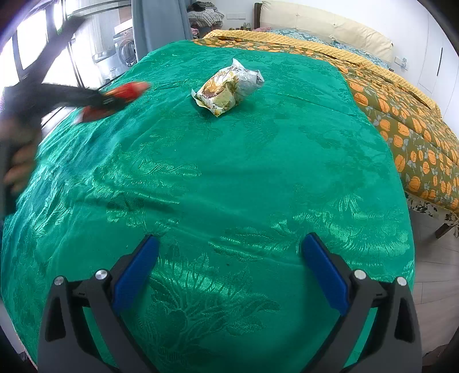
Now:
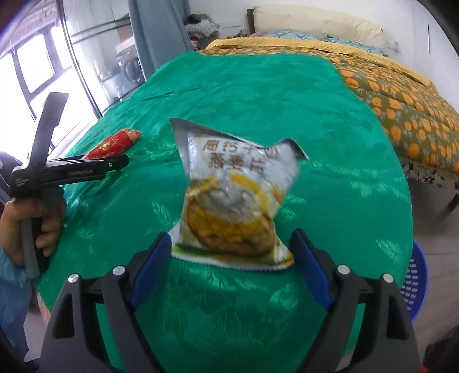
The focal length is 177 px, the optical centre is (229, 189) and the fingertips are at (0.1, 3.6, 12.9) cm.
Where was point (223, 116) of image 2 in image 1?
[200, 131]
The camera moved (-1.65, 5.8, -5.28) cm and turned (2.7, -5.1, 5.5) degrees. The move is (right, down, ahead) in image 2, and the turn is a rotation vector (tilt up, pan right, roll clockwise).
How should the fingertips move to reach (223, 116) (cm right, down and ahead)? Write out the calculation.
Match in image 1: (200, 131)
Lens distortion: too large to triangulate
Estimated depth ≈ 23.6 cm
Right of the camera ≈ -0.8 cm
Down from the camera ≈ -10.4 cm
Offset = (right, down, depth) − fingertips = (-0.8, -10.4, 23.6) − (0.1, 3.6, 12.9) = (-0.9, -14.0, 10.7) cm
Between the fingers? no
